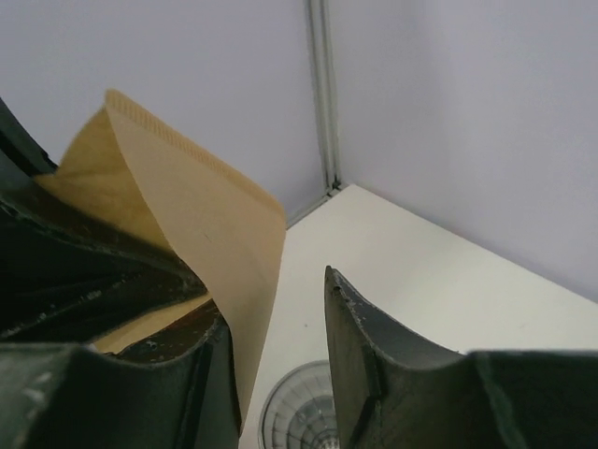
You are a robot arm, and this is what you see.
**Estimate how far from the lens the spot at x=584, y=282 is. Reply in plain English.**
Looks like 0.547 meters.

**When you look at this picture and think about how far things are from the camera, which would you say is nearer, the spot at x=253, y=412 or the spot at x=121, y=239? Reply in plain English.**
Should be the spot at x=121, y=239.

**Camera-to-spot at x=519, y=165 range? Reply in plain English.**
The spot at x=519, y=165 sits about 0.528 meters away.

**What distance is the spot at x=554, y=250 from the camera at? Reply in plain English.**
Around 0.556 meters.

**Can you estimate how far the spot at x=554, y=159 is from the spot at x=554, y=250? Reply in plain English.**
About 0.151 meters, straight-line.

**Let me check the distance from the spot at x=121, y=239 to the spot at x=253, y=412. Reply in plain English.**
It's about 0.439 meters.

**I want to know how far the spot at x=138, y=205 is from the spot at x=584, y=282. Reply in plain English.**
Estimated: 0.652 meters.

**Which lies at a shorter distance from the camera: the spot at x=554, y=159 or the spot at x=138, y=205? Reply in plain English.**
That would be the spot at x=138, y=205.

